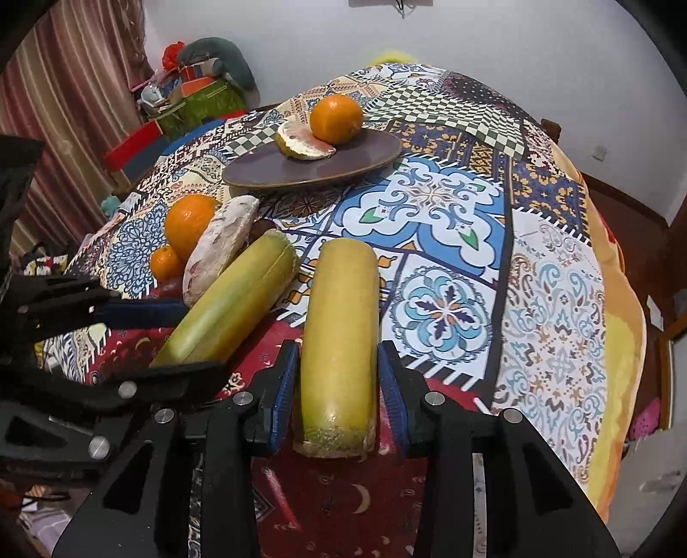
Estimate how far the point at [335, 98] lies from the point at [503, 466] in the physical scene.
~34.4 cm

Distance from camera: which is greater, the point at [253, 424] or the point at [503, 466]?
The point at [253, 424]

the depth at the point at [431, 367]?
~12.2 cm

